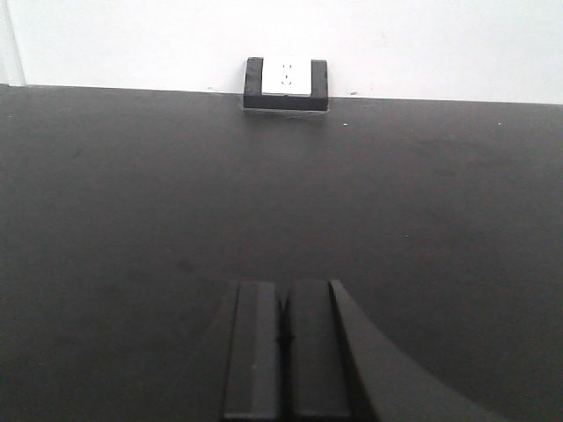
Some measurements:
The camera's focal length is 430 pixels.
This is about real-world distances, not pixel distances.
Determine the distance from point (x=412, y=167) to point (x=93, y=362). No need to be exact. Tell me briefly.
roughly 17 inches
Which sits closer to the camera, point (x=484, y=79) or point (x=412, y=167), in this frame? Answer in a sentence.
The nearer one is point (x=412, y=167).
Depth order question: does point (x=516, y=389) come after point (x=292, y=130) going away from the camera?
no
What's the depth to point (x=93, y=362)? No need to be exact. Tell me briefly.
Maybe 11 inches.
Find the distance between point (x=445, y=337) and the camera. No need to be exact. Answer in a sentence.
That's 13 inches.
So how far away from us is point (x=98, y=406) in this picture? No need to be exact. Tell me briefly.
10 inches, roughly.
